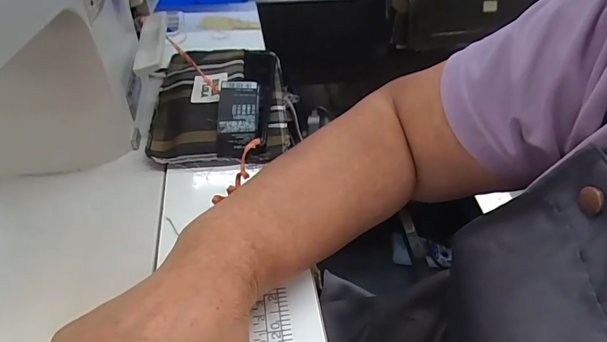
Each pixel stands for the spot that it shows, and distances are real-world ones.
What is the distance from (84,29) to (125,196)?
131 mm

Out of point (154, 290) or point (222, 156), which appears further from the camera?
point (222, 156)

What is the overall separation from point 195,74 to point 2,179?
19.8 cm

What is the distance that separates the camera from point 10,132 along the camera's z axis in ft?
0.988

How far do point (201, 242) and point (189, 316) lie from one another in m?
0.046

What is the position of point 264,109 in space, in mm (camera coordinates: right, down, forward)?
(-39, -62, 393)

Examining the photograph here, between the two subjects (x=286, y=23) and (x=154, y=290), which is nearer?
(x=154, y=290)

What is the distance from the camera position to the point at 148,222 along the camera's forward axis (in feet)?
1.025

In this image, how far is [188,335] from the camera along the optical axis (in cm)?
18.1

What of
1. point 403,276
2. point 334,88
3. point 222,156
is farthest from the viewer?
point 334,88

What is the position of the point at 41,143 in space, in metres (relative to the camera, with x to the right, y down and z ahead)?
(-0.209, -0.022, 0.313)

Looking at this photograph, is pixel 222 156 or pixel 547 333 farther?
pixel 222 156

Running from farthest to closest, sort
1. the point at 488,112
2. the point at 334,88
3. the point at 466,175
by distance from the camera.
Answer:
the point at 334,88 > the point at 466,175 > the point at 488,112

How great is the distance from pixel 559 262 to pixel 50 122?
35.4cm

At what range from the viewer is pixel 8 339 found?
233 millimetres

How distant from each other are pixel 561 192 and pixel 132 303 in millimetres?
234

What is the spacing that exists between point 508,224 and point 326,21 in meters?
0.662

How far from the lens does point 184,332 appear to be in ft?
0.593

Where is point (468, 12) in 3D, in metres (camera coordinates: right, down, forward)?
(0.267, -0.256, 0.637)

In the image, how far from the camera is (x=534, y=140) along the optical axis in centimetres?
24.4

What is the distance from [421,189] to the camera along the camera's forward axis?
33.7 centimetres

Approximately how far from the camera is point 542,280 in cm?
20.4

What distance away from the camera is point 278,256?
0.762 feet
